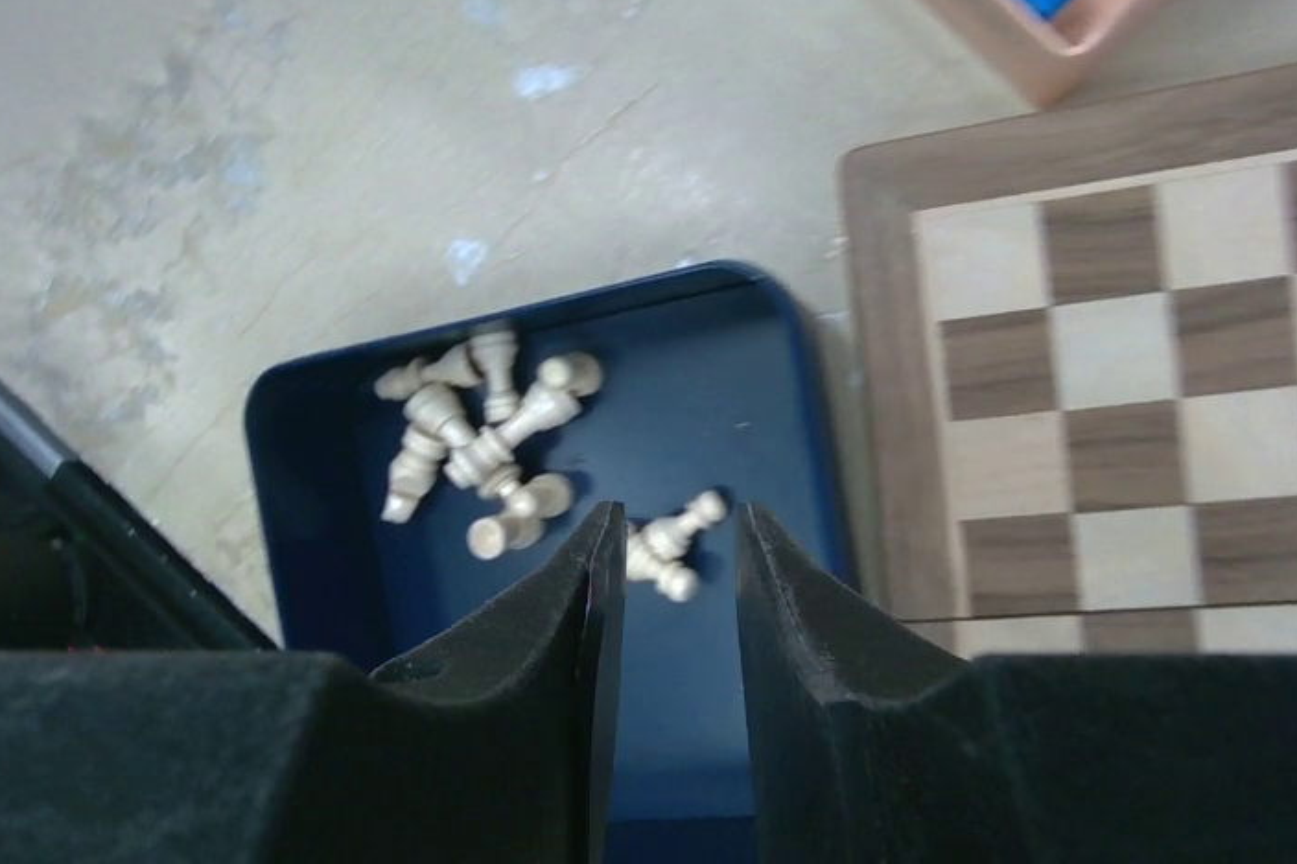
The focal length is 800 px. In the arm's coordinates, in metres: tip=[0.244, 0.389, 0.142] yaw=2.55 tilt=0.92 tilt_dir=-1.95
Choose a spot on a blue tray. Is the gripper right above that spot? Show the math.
Blue tray: pixel (702, 420)
Spot straight below the gripper: (783, 476)
Gap right in the picture ≈ -0.028 m
Gap up in the picture ≈ 0.018 m
Picture right, in the arm's axes = (cos(yaw), sin(yaw)) = (cos(2.55), sin(2.55)) = (-0.830, 0.558)
Picture up, in the arm's axes = (-sin(yaw), cos(yaw)) = (-0.558, -0.830)
Move = gap right × picture right + gap up × picture up = -0.028 × (-0.830, 0.558) + 0.018 × (-0.558, -0.830) = (0.013, -0.031) m
New position = tip + move = (0.244, 0.389) + (0.013, -0.031) = (0.257, 0.358) m
Distance to move = √(0.013² + (-0.031)²) = 0.034 m
Lined up (within 0.02 m)? 0.034 ≥ 0.02, so no
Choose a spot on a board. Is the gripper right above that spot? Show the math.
Board: pixel (1157, 303)
Spot straight below the gripper: (783, 476)
Gap right in the picture ≈ 0.107 m
Gap up in the picture ≈ 0.050 m
Picture right, in the arm's axes = (cos(yaw), sin(yaw)) = (cos(2.55), sin(2.55)) = (-0.830, 0.558)
Picture up, in the arm's axes = (-sin(yaw), cos(yaw)) = (-0.558, -0.830)
Move = gap right × picture right + gap up × picture up = 0.107 × (-0.830, 0.558) + 0.050 × (-0.558, -0.830) = (-0.117, 0.018) m
New position = tip + move = (0.244, 0.389) + (-0.117, 0.018) = (0.127, 0.407) m
Distance to move = √((-0.117)² + 0.018²) = 0.118 m
Lined up (within 0.02 m)? 0.118 ≥ 0.02, so no
